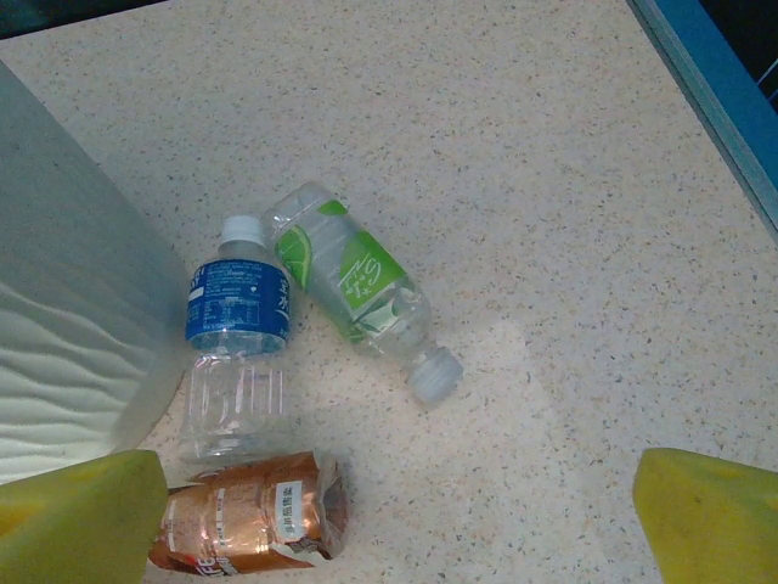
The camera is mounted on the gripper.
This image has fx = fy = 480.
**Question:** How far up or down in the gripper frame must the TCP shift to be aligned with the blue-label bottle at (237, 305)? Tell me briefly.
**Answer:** Go 58 mm down.

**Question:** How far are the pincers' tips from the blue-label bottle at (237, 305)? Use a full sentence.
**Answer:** The blue-label bottle at (237, 305) is located 214 mm from the end effector's fingertips.

